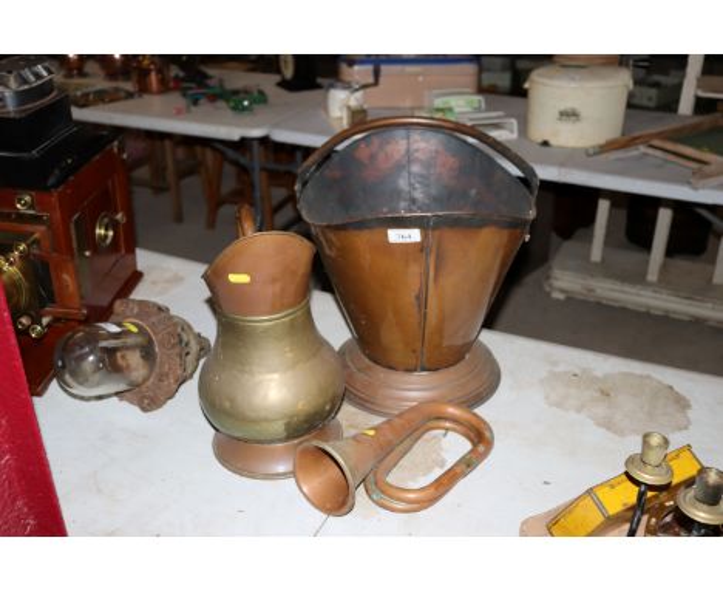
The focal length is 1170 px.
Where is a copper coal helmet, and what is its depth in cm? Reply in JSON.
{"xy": [417, 254], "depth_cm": 158.0}
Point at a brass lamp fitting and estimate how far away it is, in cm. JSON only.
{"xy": [651, 461], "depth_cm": 133.8}
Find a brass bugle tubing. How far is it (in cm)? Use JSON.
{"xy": [383, 455], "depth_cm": 155.4}
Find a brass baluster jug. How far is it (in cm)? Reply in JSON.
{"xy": [268, 356], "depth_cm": 153.4}
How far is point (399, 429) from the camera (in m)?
1.59
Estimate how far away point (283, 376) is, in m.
1.54
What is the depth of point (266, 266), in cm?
147.2
